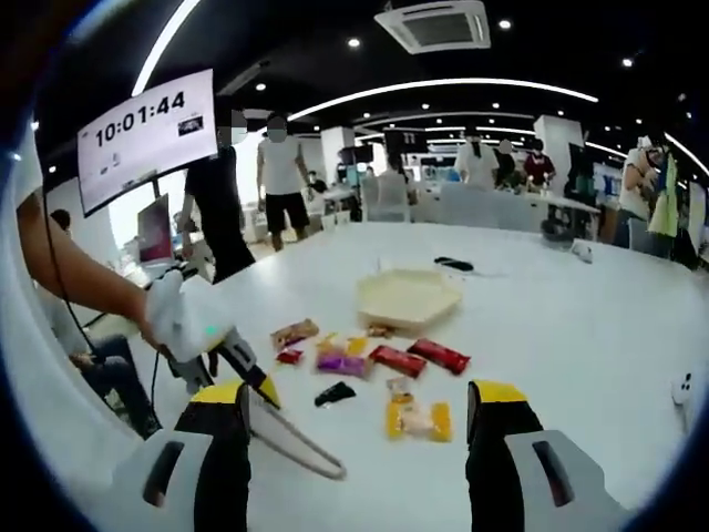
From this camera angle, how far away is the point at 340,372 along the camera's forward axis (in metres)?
0.32

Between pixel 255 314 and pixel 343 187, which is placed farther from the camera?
pixel 343 187

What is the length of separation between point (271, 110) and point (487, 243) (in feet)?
16.67

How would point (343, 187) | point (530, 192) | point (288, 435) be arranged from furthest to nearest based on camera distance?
1. point (343, 187)
2. point (530, 192)
3. point (288, 435)

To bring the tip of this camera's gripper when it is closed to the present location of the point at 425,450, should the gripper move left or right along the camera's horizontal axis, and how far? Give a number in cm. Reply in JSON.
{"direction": "right", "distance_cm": 6.0}

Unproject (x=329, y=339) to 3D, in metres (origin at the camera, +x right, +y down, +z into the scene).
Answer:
(-0.047, 0.104, 0.365)

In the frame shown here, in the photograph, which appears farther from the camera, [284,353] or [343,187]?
[343,187]

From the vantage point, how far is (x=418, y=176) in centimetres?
275.3

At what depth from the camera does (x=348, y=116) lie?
5.00 meters

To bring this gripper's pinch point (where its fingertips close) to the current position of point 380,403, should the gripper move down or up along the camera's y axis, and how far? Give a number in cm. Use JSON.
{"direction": "down", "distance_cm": 10.7}

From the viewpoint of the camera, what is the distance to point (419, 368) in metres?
0.29

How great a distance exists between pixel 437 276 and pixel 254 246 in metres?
4.39

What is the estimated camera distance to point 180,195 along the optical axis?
3398mm

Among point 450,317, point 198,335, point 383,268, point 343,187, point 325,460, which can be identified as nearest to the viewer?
point 198,335

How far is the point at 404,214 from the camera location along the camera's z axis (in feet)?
7.48

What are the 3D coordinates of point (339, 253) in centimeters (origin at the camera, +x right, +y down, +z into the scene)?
(-6.9, -7.7, 82.2)

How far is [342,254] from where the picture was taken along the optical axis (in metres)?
0.81

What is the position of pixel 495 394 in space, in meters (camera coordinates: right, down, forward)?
(0.061, 0.053, 0.081)

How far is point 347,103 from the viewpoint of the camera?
4284 mm

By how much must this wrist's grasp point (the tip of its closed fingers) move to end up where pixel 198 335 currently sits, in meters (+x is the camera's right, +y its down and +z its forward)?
(-0.143, -0.006, 0.028)

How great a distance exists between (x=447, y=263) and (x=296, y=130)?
6115 millimetres

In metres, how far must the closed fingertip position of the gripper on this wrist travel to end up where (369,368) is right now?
0.20

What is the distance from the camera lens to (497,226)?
991 mm

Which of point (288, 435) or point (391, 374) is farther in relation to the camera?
point (391, 374)

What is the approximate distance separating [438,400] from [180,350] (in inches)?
11.35

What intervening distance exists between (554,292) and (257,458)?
648 mm

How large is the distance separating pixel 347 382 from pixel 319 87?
4.67m
